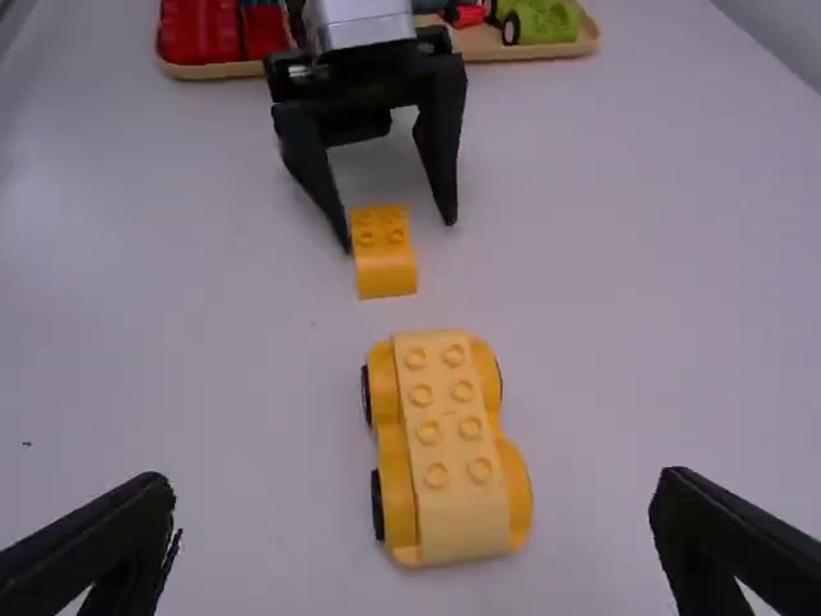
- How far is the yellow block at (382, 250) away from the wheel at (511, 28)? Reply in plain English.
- Just about 281 millimetres.
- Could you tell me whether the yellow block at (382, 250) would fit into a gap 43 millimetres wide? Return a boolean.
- true
